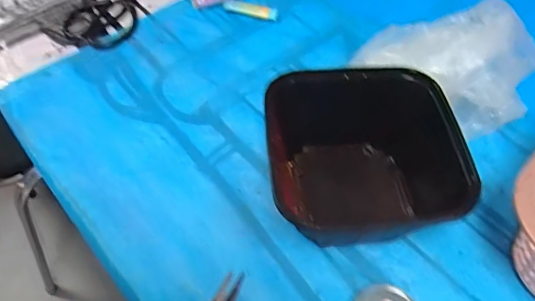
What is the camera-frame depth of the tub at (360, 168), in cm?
46.3
